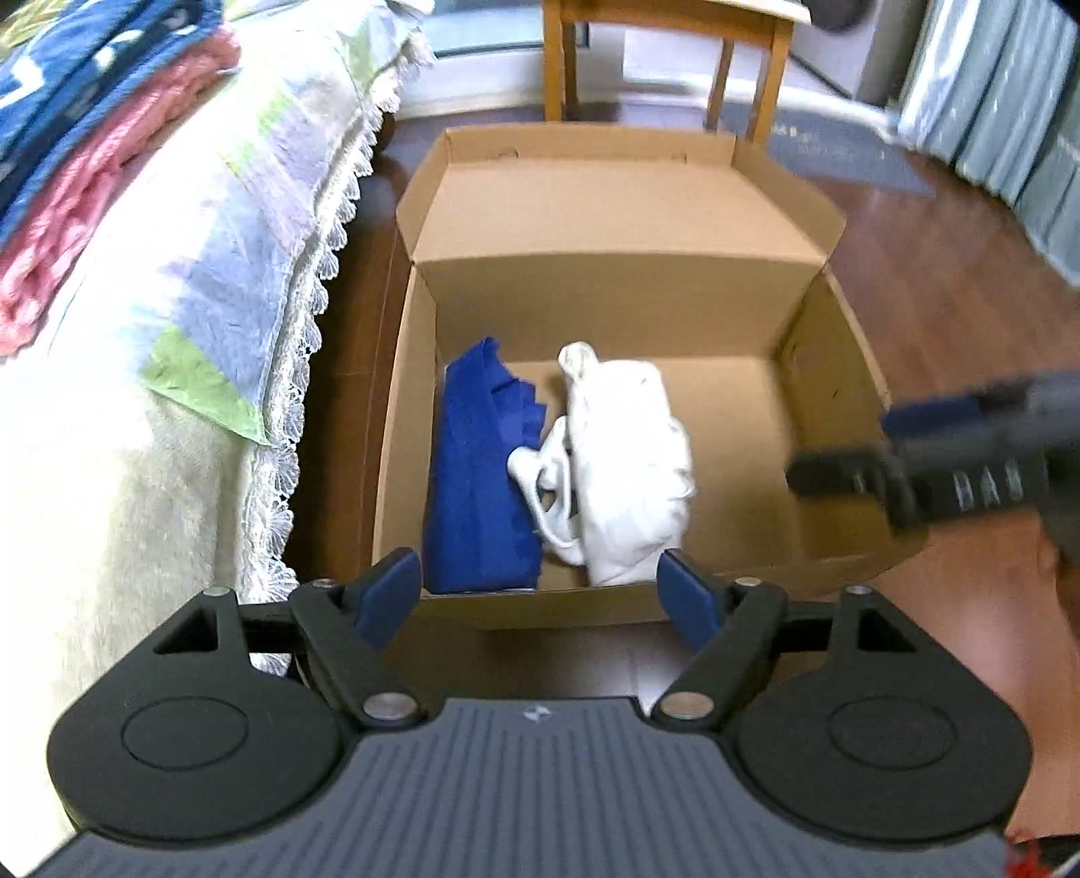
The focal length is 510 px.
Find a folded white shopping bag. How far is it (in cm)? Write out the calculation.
Position in the image: (627, 465)
Edges: (546, 438), (689, 507)
Size in pixels = √((689 - 546)² + (507 - 438)²) = 159 px
True size ≈ 10.9 cm
Depth = focal length × true size / size in pixels = 510 × 10.9 / 159 = 35.0 cm
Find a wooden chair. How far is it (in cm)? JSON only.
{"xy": [669, 15], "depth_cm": 57.0}
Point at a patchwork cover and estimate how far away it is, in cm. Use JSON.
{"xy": [223, 236], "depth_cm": 33.5}
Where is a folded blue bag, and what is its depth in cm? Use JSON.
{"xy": [479, 479], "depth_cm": 33.8}
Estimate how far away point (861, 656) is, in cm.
6.2
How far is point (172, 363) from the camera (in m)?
0.270
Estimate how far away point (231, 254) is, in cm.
34.5
